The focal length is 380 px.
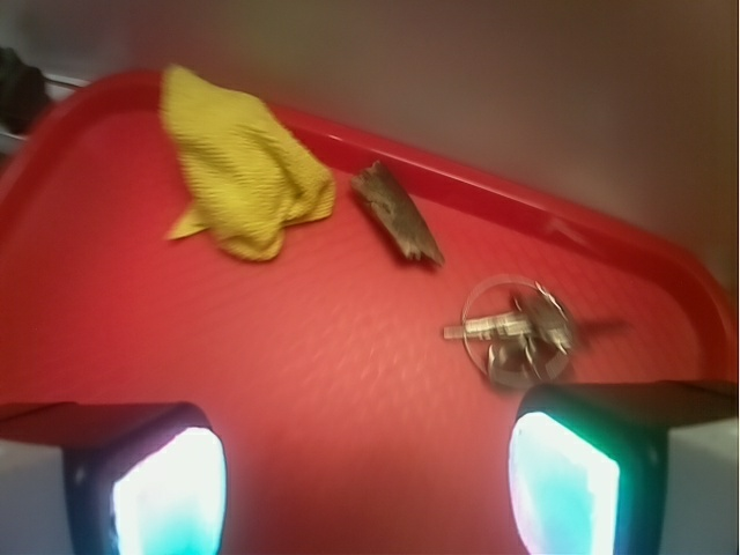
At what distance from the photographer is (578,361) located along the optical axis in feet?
0.628

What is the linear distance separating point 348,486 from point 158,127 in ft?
0.741

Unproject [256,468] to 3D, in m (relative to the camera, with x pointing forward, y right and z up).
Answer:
(0.173, -0.044, -0.086)

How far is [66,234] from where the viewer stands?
203mm

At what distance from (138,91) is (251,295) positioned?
0.476 feet

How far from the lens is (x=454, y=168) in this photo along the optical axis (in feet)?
0.701

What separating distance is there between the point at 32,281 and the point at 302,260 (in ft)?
0.485

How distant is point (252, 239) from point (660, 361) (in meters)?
0.224

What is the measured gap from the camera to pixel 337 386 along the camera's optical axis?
0.186 metres

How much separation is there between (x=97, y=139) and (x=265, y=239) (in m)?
0.136

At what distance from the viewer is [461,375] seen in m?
0.188

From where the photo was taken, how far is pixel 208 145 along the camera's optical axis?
0.161 metres

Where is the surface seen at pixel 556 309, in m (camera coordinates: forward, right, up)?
(0.194, 0.106, -0.014)

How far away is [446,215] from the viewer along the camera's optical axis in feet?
0.711

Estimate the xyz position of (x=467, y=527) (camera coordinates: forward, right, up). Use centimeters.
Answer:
(16.6, 5.3, -11.1)

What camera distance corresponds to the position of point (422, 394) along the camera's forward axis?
185mm

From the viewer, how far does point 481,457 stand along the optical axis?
17.6cm

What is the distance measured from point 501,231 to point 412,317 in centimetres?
7.3
